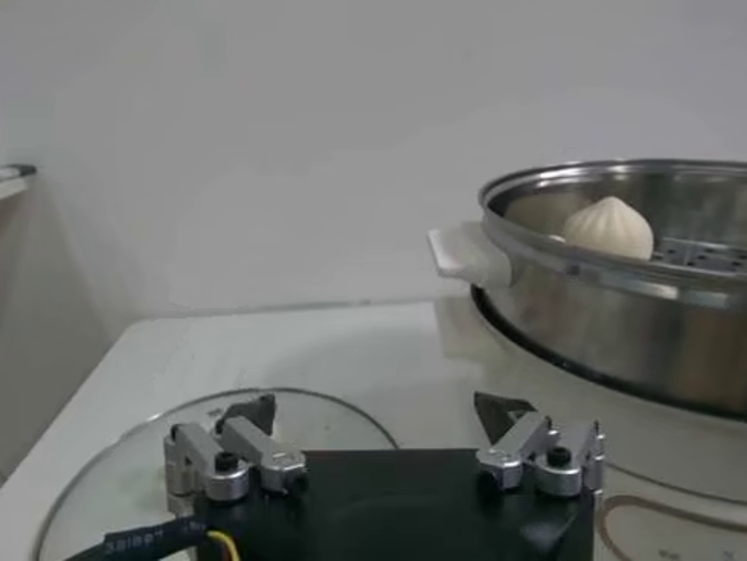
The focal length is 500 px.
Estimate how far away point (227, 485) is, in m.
0.152
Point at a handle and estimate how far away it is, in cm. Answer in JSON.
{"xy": [470, 259], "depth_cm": 32.0}
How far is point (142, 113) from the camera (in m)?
0.614
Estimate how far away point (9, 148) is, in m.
0.628
